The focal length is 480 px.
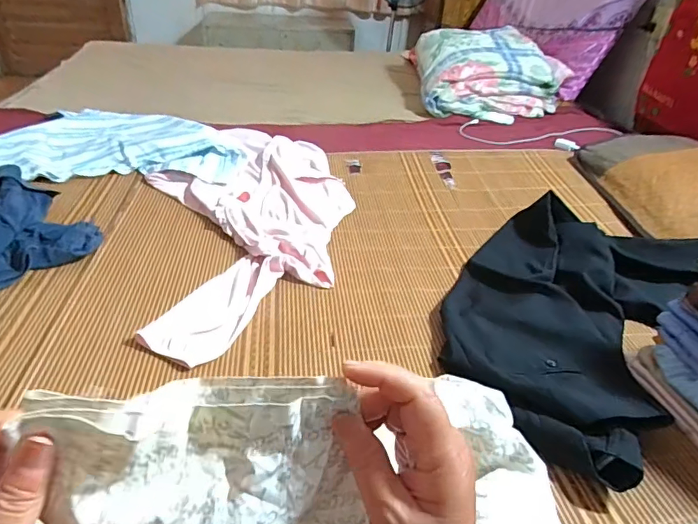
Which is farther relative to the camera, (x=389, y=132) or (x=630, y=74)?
(x=630, y=74)

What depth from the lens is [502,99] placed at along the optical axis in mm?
1520

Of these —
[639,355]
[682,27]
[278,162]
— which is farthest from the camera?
[682,27]

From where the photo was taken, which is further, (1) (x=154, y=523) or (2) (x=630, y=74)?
(2) (x=630, y=74)

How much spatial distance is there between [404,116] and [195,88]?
728mm

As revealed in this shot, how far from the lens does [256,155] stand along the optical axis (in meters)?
1.15

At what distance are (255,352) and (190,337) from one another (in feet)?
0.30

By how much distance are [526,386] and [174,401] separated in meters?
0.44

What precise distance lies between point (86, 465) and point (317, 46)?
2.63 meters

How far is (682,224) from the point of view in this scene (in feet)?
3.17

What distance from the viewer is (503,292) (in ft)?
2.57

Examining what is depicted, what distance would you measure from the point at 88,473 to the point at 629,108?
1.88 metres

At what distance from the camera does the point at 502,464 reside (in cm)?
50.1

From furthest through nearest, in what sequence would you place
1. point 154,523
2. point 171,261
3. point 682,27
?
point 682,27, point 171,261, point 154,523

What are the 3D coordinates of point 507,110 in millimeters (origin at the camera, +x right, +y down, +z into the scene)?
(502, -478, 1529)

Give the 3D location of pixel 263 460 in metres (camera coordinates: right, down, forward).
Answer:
(-0.048, 0.112, 0.274)

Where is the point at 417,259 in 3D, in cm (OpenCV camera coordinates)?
(13.0, -0.4, 92.0)

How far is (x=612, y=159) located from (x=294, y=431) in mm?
1164

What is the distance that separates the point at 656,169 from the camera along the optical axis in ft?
3.62

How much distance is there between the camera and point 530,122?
59.64 inches

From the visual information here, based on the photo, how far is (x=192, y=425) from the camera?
0.906 feet

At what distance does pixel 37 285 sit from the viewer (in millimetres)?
731

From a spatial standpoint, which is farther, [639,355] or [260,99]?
[260,99]
